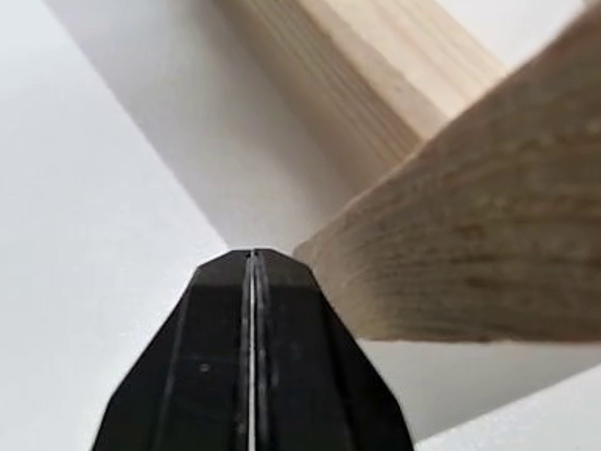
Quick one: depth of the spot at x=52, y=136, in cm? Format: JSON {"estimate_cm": 13.6}
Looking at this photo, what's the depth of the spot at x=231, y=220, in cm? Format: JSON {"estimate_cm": 13.5}
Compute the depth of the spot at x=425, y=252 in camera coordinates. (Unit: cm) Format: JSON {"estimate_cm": 6.6}
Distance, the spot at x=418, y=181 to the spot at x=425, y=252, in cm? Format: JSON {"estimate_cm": 1.0}
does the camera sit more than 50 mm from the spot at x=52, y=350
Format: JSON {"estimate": true}
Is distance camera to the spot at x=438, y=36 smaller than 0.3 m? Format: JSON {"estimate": true}
